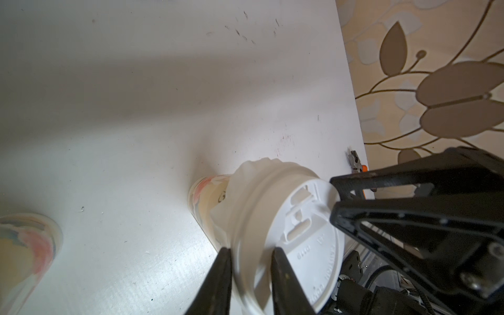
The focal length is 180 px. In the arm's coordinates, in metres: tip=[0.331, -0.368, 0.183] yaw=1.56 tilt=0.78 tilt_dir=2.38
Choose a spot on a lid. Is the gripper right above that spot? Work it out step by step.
Lid: at (308, 231)
Spot straight below the gripper: (251, 256)
Offset right in the image ≈ 0.034 m
Offset up in the image ≈ 0.008 m
Image right, in the arm's axes = (cos(yaw), sin(yaw)) = (cos(1.56), sin(1.56)) = (0.011, 1.000)
Image up, in the arm's axes = (-sin(yaw), cos(yaw)) = (-1.000, 0.011)
Move = offset right × image right + offset up × image up = 0.034 × (0.011, 1.000) + 0.008 × (-1.000, 0.011) = (-0.008, 0.034) m
Target = tip + move = (0.331, -0.368) + (-0.008, 0.034) = (0.323, -0.334) m
Length of the move = √((-0.008)² + 0.034²) = 0.035 m
Lined up (within 0.02 m)? 0.035 ≥ 0.02, so no
